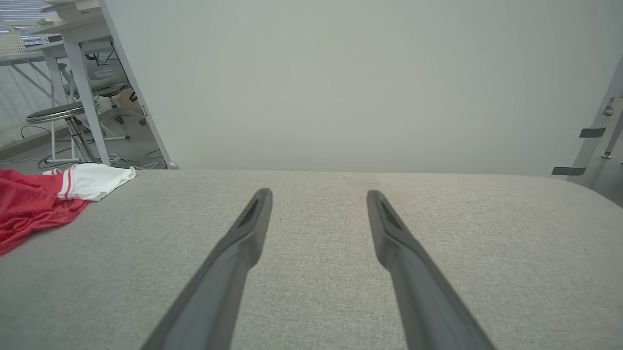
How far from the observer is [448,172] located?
23.95 inches

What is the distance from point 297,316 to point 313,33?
1.815 ft

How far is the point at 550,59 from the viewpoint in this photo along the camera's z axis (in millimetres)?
439

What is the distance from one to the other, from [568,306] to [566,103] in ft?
1.575

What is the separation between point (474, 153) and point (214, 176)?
0.600 m

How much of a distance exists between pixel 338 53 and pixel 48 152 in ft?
8.855

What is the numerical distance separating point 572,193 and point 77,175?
882 mm

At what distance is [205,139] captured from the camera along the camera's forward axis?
0.782 m

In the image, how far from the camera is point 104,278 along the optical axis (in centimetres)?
27.2

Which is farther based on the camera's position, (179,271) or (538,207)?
(538,207)

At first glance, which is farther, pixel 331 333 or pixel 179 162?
pixel 179 162

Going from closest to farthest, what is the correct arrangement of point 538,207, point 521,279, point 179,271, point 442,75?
point 521,279, point 179,271, point 538,207, point 442,75

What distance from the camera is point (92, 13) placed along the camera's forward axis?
732mm

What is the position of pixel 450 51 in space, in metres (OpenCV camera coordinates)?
(0.289, -0.252, 0.482)

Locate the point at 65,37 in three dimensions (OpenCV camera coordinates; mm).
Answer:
(-960, -535, 872)

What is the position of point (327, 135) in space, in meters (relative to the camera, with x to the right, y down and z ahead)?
(0.045, -0.105, 0.652)

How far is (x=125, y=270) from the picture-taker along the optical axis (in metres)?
0.279

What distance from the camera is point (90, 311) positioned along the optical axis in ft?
0.774

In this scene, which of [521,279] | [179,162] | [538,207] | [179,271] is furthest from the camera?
[179,162]

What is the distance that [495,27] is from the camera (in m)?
0.442

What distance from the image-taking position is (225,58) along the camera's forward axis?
0.621 metres

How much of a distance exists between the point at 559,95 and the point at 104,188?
94.1cm

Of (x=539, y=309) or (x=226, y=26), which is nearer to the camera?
(x=539, y=309)
